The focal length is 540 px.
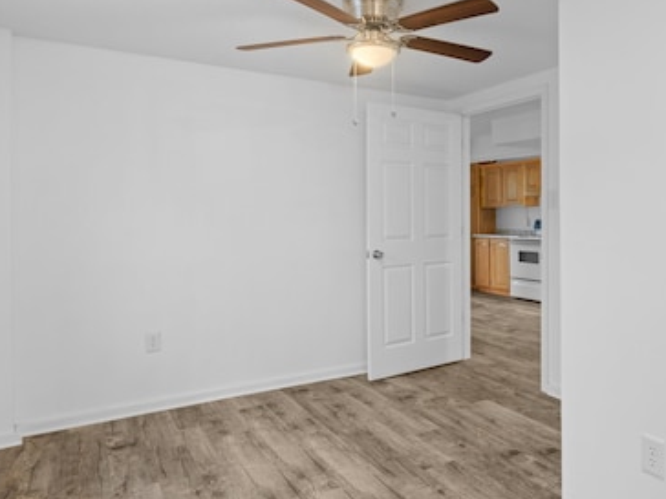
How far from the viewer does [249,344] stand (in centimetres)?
401

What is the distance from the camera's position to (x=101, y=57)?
348 centimetres

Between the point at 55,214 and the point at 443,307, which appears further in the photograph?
the point at 443,307

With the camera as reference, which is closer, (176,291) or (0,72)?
(0,72)

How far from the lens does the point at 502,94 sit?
13.5 ft

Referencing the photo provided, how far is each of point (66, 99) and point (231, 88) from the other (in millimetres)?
997

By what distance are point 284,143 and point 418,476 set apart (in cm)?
247

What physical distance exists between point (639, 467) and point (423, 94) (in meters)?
3.41

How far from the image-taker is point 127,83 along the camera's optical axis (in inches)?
140

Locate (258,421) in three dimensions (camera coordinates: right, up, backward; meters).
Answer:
(-0.43, -1.04, -3.46)

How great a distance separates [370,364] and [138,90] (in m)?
2.50

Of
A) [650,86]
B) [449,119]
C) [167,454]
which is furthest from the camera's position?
[449,119]

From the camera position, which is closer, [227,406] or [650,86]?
[650,86]

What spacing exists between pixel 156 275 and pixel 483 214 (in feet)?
21.3

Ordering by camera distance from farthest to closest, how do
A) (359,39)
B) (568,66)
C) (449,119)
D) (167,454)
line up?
(449,119) > (167,454) > (359,39) > (568,66)

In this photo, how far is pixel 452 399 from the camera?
3.72 metres

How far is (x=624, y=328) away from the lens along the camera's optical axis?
6.10ft

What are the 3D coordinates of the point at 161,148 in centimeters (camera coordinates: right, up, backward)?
(-109, 67, -367)

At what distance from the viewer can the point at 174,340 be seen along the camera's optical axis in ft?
12.4

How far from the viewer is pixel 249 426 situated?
11.1ft

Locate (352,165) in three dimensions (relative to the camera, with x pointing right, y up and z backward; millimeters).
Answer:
(172, 679, -4309)

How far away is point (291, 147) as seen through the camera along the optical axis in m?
4.07

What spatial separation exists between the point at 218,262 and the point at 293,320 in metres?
0.72
